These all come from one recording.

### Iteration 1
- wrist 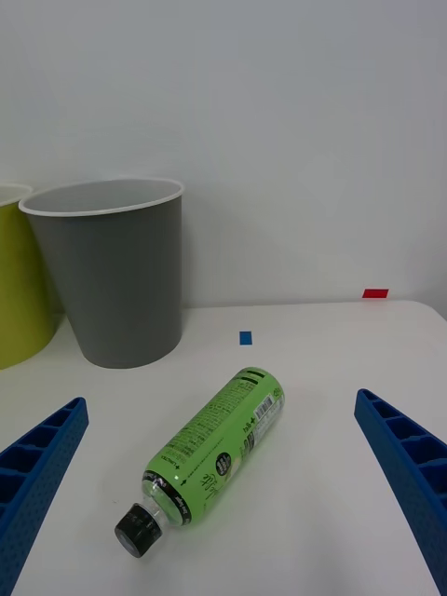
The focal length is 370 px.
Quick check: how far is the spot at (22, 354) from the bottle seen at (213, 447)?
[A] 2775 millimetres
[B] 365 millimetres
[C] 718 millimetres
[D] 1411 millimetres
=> B

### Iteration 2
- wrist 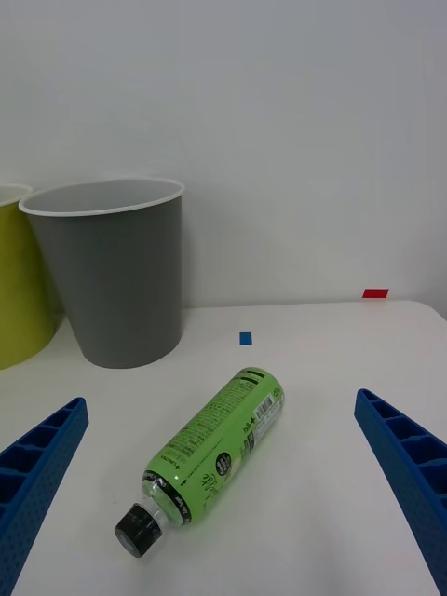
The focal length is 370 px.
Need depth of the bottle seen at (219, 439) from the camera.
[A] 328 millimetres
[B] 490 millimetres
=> A
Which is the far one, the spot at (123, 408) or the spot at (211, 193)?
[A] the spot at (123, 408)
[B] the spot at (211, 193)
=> B
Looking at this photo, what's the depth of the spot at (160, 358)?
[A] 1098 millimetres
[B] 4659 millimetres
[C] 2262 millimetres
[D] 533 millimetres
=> D

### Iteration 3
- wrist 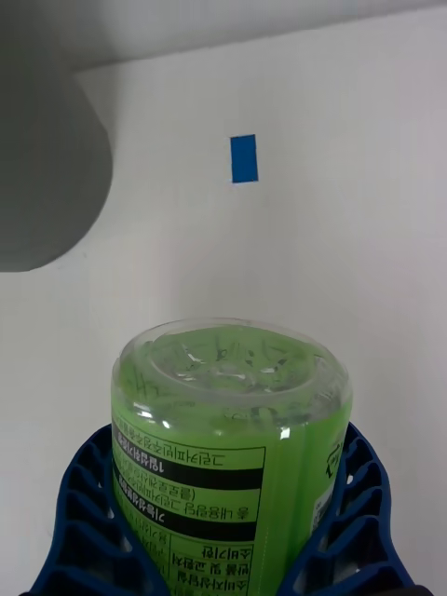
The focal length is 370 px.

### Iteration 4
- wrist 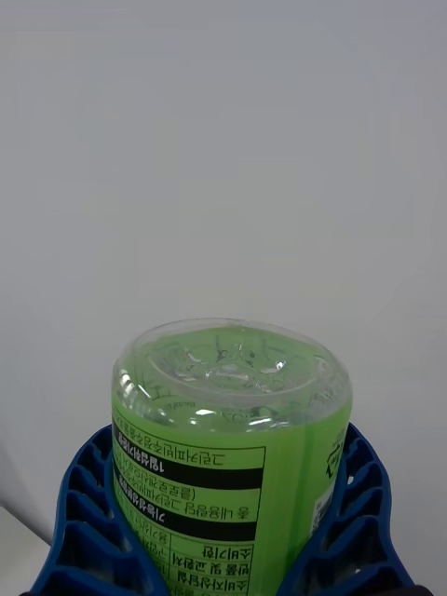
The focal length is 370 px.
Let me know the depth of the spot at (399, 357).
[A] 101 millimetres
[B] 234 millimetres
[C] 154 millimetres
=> B
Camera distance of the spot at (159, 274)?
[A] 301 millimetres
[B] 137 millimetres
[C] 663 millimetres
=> A
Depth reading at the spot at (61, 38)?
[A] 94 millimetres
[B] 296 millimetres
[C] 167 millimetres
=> B
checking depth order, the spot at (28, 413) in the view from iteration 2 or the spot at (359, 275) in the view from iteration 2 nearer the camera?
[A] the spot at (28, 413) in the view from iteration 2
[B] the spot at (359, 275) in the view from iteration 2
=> A
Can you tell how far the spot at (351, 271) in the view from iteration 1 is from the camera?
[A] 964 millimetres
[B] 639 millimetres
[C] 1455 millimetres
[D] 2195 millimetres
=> B
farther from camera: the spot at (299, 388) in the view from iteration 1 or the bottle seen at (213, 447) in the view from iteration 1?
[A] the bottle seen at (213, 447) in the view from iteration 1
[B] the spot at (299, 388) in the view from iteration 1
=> B
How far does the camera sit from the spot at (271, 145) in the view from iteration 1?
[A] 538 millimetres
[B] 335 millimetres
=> A
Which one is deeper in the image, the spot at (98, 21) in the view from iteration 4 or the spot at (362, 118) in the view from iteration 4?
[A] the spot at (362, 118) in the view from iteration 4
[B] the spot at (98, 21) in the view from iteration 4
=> B
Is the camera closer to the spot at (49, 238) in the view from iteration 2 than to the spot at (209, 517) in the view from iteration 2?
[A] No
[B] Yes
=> A
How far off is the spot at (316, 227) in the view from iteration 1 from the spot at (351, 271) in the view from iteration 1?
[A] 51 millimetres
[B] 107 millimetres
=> B
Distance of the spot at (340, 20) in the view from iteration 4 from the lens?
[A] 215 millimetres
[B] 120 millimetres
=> A
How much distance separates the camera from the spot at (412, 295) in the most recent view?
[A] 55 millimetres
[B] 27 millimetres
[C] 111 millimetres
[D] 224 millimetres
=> D
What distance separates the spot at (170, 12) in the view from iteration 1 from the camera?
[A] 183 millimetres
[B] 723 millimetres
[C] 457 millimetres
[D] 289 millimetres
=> C
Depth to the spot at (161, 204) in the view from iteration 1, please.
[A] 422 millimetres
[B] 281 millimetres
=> A
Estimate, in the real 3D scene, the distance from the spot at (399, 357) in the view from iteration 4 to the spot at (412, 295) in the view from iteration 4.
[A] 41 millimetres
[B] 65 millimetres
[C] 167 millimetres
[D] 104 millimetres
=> A
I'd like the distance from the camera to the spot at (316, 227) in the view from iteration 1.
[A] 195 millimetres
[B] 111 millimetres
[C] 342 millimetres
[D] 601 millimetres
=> D
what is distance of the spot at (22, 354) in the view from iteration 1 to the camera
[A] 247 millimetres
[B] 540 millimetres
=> B
